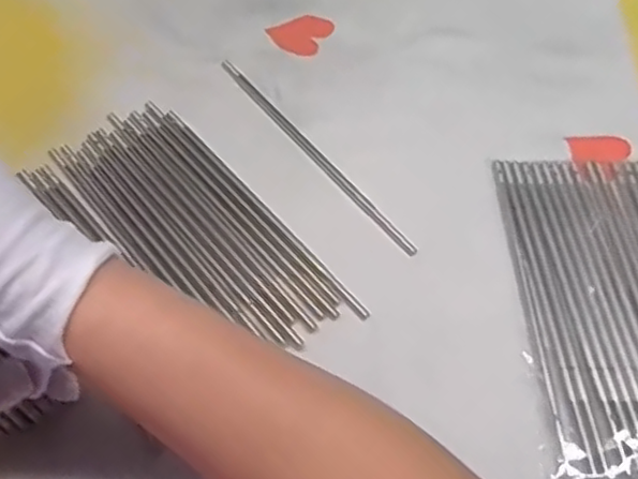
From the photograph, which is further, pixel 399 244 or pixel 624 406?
pixel 399 244

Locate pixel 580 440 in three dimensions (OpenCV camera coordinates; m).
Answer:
(0.130, 0.100, 0.348)

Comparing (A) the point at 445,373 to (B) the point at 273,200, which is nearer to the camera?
(A) the point at 445,373

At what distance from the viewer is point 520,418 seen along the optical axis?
355mm

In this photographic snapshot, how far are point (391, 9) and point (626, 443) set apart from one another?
32.7 centimetres

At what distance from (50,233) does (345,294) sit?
185mm

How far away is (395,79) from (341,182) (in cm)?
9.2

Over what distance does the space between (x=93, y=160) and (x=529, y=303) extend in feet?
0.901

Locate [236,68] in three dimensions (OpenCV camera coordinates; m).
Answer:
(-0.056, -0.117, 0.477)

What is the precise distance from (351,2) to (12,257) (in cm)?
35.0

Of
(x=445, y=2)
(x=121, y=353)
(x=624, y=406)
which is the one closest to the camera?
(x=121, y=353)

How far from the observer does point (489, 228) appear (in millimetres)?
412

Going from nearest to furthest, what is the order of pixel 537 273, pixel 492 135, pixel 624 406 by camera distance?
pixel 624 406 → pixel 537 273 → pixel 492 135

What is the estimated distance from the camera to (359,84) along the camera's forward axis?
473 millimetres

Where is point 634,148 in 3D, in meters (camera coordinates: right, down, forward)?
(0.198, -0.057, 0.443)

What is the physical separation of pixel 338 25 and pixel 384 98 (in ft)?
0.241

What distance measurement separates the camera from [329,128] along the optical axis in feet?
1.487

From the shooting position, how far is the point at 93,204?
0.420 meters

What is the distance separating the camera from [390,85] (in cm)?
47.3

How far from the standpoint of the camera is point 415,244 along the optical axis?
41.1 cm

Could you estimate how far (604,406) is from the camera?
1.165 ft

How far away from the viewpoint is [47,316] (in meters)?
0.238
